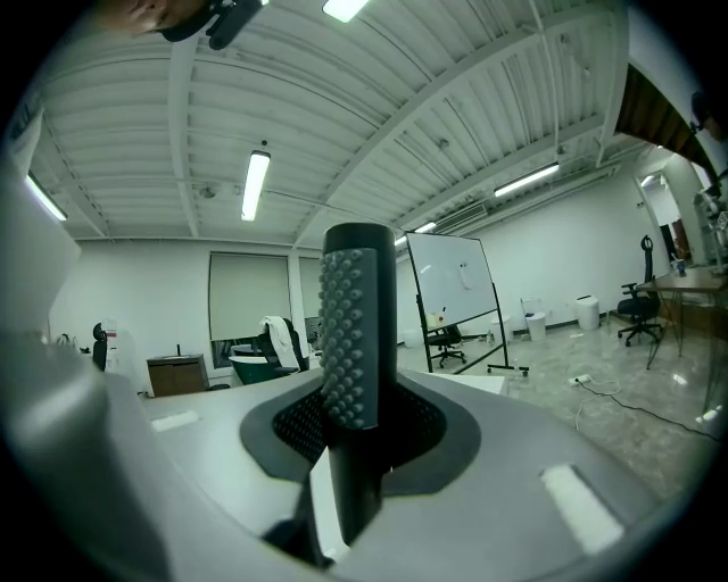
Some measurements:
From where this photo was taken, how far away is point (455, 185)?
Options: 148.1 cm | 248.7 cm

248.7 cm

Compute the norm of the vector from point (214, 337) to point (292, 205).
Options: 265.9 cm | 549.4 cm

265.9 cm

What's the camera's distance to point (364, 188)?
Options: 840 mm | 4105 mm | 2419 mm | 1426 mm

2419 mm

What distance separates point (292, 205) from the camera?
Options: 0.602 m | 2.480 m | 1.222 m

2.480 m

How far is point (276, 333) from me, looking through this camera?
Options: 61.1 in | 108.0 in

61.1 in

